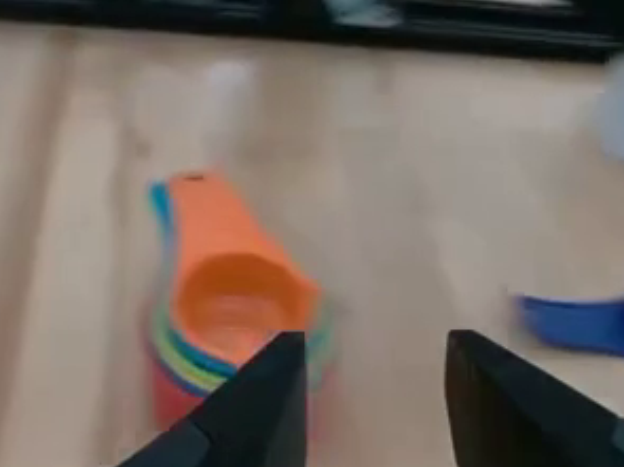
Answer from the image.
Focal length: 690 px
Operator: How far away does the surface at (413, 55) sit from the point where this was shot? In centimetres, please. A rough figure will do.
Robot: 59 cm
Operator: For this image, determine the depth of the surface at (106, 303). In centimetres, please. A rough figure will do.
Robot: 36 cm
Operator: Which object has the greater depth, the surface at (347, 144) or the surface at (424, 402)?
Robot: the surface at (347, 144)
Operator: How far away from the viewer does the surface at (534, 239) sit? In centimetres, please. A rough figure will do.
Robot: 44 cm
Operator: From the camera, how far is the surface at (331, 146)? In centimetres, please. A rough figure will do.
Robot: 48 cm
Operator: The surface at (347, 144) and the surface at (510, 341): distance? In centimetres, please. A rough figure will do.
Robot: 18 cm
